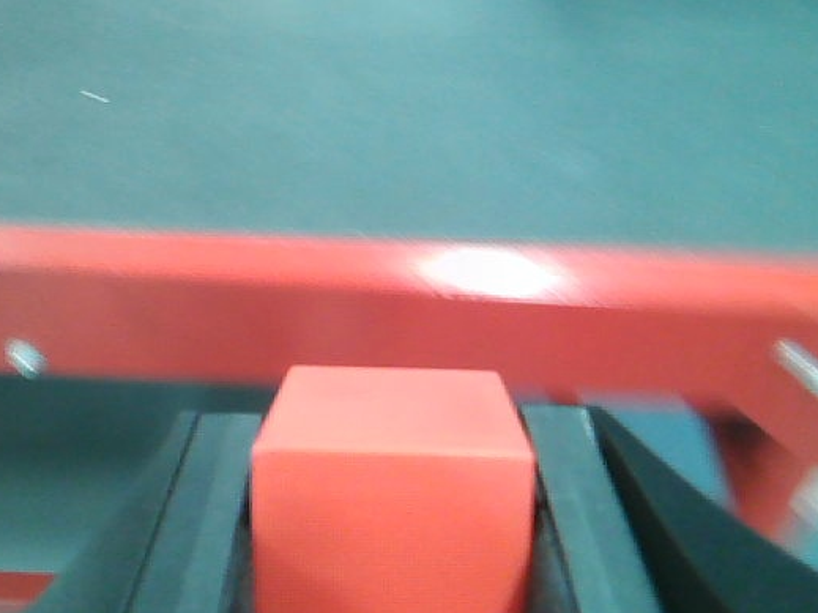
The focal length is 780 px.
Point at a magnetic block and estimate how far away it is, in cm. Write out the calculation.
Position in the image: (393, 476)
Edge pixels: (252, 510), (531, 510)
Size in the image = 531 − 252 = 279 px
Actual size ≈ 3.2 cm
Distance = focal length × actual size ÷ size in the image = 780 × 3.2 ÷ 279 = 8.9 cm
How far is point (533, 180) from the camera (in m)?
0.528
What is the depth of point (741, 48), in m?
0.723
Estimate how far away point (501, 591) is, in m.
0.093
